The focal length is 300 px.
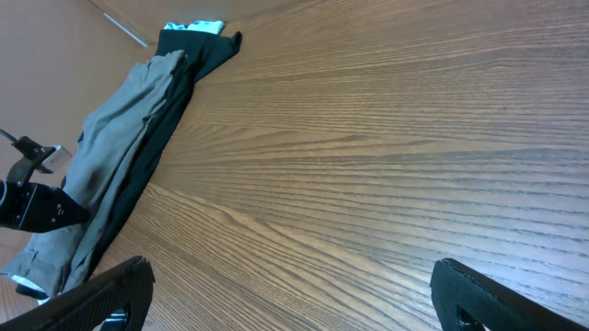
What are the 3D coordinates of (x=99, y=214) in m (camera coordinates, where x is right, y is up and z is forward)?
(-0.329, -0.087, 0.508)

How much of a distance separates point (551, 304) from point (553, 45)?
0.213 meters

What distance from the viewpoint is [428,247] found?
240 mm

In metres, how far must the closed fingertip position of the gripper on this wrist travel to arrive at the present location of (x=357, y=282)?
0.186

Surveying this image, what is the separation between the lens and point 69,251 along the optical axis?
50.6cm

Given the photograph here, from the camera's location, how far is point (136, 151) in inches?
21.24

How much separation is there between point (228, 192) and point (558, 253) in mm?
333

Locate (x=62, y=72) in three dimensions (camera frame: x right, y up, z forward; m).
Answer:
(-0.603, 0.242, 0.776)

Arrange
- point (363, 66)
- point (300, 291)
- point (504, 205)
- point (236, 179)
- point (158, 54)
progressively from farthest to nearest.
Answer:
point (158, 54) > point (236, 179) > point (363, 66) > point (300, 291) > point (504, 205)

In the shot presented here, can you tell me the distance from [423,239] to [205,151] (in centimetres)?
34.6

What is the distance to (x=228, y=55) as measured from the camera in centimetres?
56.4

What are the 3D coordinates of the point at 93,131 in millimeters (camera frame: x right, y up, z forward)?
(-445, 72, 663)

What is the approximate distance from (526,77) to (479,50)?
0.056 metres

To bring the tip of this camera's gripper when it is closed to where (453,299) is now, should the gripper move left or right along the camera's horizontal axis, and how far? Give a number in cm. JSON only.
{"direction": "right", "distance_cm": 4.5}

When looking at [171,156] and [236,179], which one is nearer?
[236,179]

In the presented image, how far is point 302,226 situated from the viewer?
0.314m

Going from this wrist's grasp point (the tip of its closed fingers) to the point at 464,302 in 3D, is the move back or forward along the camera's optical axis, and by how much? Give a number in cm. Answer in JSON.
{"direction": "back", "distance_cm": 1.7}

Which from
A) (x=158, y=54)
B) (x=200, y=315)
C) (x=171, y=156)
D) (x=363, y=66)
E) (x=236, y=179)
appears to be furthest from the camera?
(x=158, y=54)

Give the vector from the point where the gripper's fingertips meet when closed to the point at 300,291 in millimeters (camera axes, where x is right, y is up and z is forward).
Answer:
(8, -86, 187)

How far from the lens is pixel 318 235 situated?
298 mm

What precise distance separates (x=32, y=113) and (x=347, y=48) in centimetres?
79.9

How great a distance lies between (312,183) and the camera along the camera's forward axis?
0.331 meters

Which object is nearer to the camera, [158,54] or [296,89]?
[296,89]

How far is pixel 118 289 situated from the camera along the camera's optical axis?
7.7cm

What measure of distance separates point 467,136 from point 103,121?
0.697m

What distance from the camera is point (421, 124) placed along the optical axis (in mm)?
292

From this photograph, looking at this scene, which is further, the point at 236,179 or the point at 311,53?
the point at 311,53
